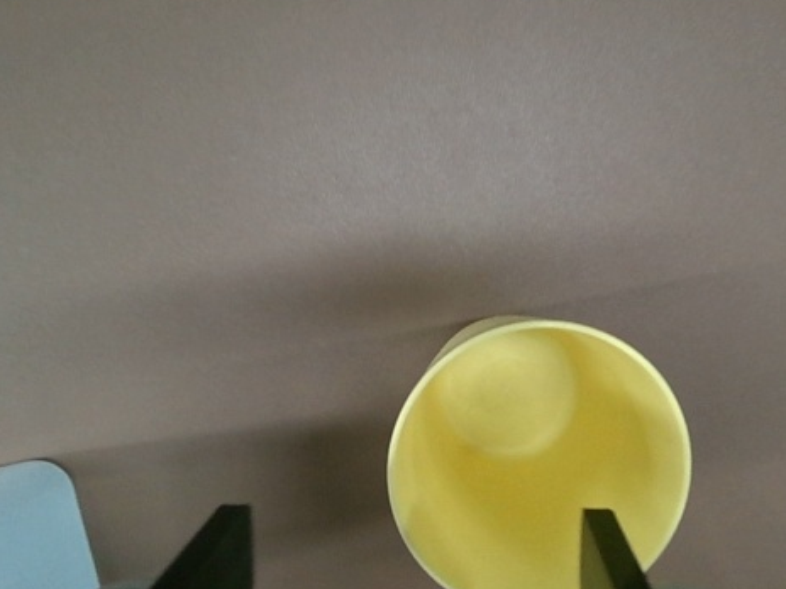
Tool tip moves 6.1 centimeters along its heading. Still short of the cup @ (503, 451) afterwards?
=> Yes.
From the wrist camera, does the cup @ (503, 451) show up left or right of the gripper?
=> Right.
